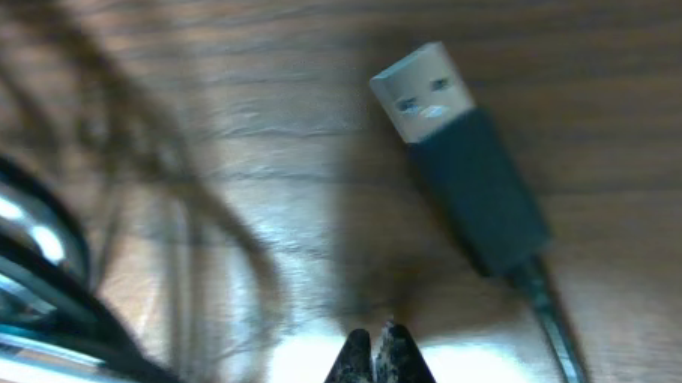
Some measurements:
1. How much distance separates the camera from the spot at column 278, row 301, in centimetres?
The spot at column 278, row 301 sits about 10 cm away.
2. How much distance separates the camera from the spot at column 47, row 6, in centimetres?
The spot at column 47, row 6 sits about 10 cm away.
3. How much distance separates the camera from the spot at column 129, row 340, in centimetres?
The spot at column 129, row 340 sits about 10 cm away.
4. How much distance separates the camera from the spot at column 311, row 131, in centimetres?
The spot at column 311, row 131 sits about 9 cm away.
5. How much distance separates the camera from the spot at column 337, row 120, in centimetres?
The spot at column 337, row 120 sits about 9 cm away.
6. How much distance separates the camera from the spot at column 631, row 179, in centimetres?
The spot at column 631, row 179 sits about 8 cm away.
